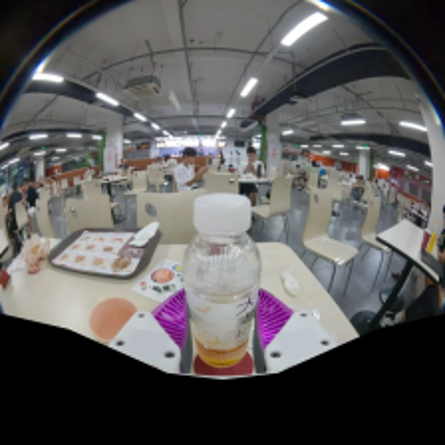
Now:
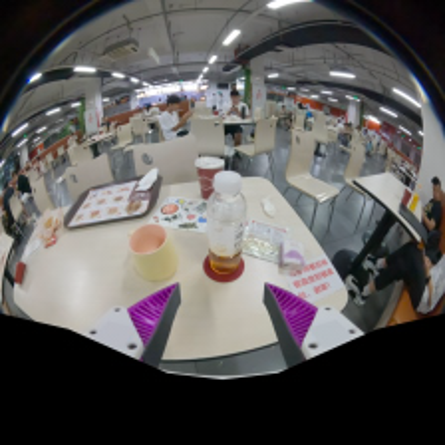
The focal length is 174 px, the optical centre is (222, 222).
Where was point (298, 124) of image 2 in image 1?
[312, 183]
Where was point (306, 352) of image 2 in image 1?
on the gripper
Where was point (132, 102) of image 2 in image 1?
[151, 150]
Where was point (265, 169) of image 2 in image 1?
[279, 232]
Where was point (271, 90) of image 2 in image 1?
[285, 148]
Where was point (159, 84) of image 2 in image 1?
[179, 135]
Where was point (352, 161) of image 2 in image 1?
[369, 216]
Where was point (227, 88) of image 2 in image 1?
[243, 146]
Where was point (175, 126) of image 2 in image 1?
[190, 180]
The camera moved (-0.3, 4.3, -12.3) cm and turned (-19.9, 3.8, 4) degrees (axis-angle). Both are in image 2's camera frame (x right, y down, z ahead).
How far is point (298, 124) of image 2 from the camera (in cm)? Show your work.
In image 1: (312, 183)
Lens distortion: too large to triangulate
Depth by eye ≈ 409.6 cm
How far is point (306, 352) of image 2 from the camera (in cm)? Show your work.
In image 1: it moves with the camera, so can't triangulate
Depth by eye ≈ 5.4 cm
